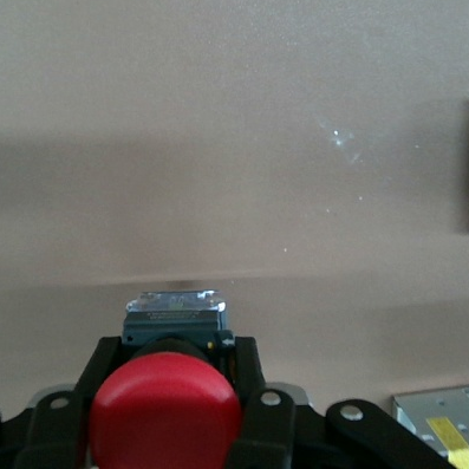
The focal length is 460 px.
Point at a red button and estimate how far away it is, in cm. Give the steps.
Pixel: (164, 412)
Edge pixels: (91, 410), (240, 410)
Apparent span = 240 − 91 = 149 px
True span ≈ 3.8 cm
Depth = focal length × true span ÷ apparent span = 460 × 3.8 ÷ 149 = 11.7 cm
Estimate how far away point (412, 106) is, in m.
0.198
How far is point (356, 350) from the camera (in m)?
0.220
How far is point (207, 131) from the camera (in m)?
0.192
